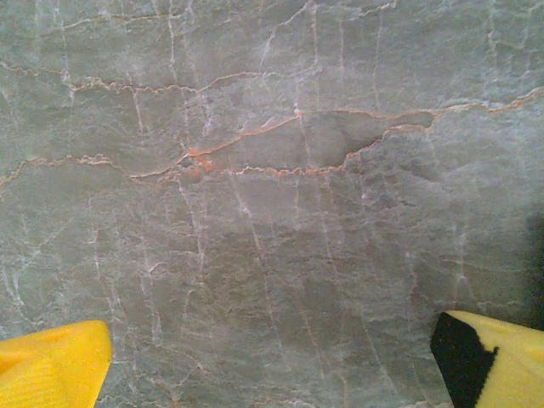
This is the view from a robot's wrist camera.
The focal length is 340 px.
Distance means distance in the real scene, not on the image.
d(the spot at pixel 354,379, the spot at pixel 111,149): 4.4 inches.
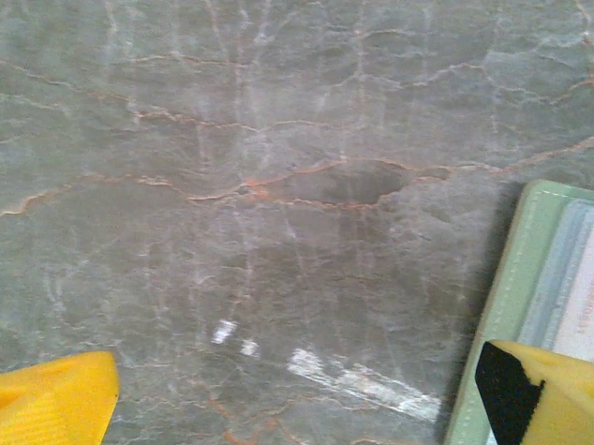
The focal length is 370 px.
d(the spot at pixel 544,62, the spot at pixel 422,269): 3.1 inches.
